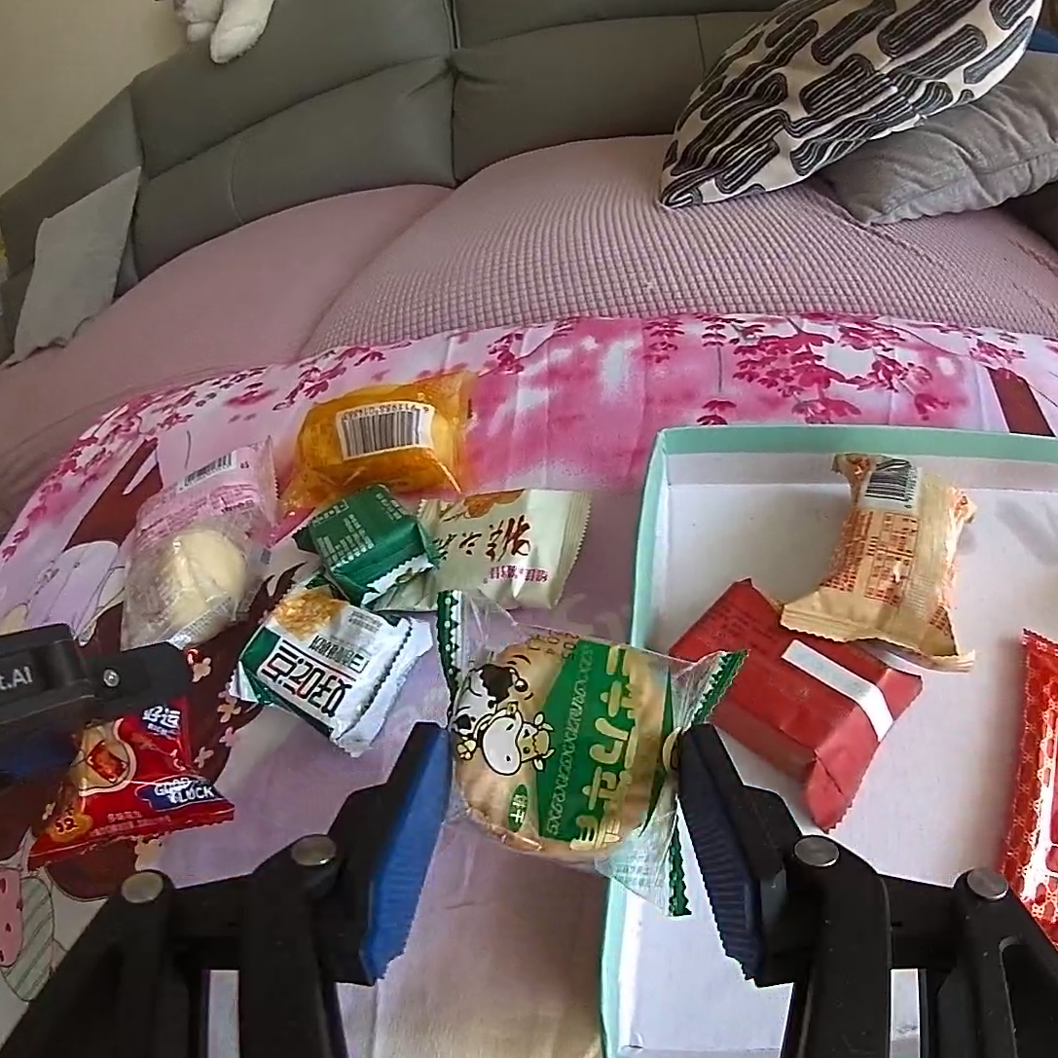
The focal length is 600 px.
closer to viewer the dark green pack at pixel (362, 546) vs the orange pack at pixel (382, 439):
The dark green pack
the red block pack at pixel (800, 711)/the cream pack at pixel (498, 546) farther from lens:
The cream pack
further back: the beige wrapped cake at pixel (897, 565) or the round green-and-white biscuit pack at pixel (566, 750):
The beige wrapped cake
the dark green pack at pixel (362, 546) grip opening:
41 mm
